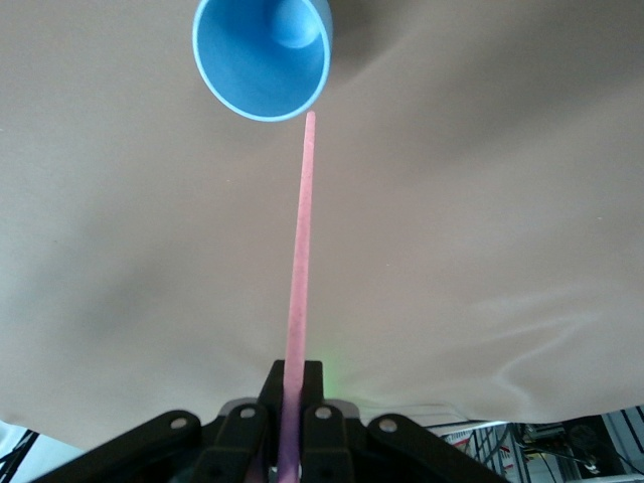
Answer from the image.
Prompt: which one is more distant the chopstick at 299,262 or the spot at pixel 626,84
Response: The spot at pixel 626,84.

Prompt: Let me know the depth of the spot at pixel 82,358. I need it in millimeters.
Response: 701 mm.

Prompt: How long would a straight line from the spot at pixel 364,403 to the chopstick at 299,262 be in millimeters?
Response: 598 mm.

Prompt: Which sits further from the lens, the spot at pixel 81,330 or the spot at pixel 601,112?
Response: The spot at pixel 81,330.

